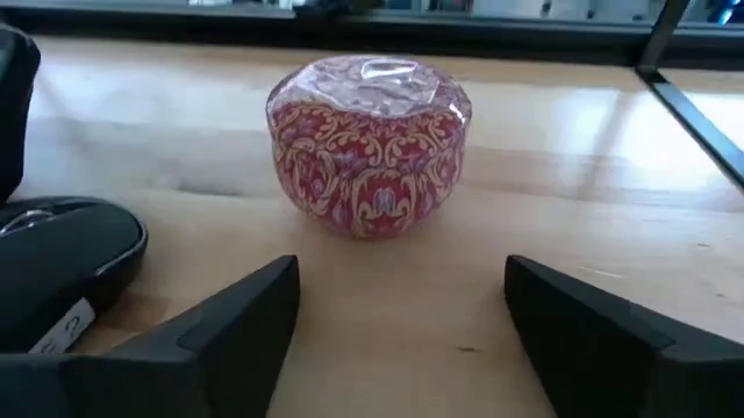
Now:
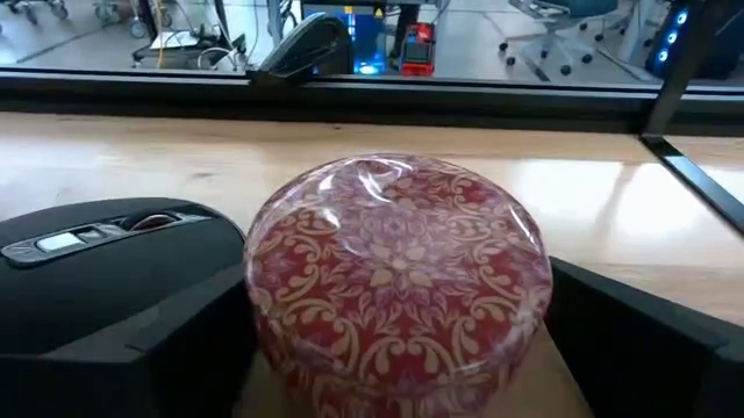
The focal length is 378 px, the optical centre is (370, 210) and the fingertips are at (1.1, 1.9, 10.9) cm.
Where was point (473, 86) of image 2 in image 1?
[487, 21]
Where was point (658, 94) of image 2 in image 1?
[652, 29]
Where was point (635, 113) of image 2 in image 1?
[633, 47]
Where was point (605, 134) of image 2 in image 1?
[606, 66]
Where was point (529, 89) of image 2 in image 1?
[539, 24]
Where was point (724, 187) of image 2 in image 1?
[701, 110]
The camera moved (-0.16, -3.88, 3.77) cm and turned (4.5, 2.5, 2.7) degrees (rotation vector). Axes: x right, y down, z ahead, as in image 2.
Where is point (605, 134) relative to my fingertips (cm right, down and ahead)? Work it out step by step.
In image 1: (606, 66)
Lens distortion: small
With the camera's turn undone = (606, 66) rotated by (-4.5, -2.5, -2.7) degrees = (572, 92)
Disparity in y = 92 − 134 = -42 px
Pixels from centre = 92 − 210 = -118 px
Depth = (focal length × move down − pixels from centre × move ahead) ÷ disparity = (378 × (-3.88) − (-118) × 3.77) ÷ (-42) = (-1466.64 − (-444.86)) ÷ (-42) = -1021.78 ÷ (-42) = 24.3 cm
Right of the camera ≈ 15.3 cm
Down from the camera ≈ -5.0 cm
From the fingertips = (right, down, depth) − fingertips = (15.3, -5.0, 24.3) − (1.1, 1.9, 10.9) = (14.2, -6.9, 13.4) cm
Would closing now pinch that exact spot? no
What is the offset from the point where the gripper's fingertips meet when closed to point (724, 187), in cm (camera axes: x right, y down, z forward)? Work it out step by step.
In image 1: (701, 110)
Lens distortion: small
With the camera's turn undone = (701, 110) rotated by (-4.5, -2.5, -2.7) degrees = (663, 130)
Disparity in x = 663 − 724 = -61 px
Pixels from centre = 663 − 370 = 293 px
Depth = (focal length × move right − pixels from centre × move ahead) ÷ disparity = (378 × (-0.16) − 293 × 3.77) ÷ (-61) = (-60.48 − 1104.61) ÷ (-61) = -1165.09 ÷ (-61) = 19.1 cm
Right of the camera ≈ 18.2 cm
Down from the camera ≈ -1.2 cm
From the fingertips = (right, down, depth) − fingertips = (18.2, -1.2, 19.1) − (1.1, 1.9, 10.9) = (17.1, -3.1, 8.2) cm
Would closing now pinch that exact spot? no
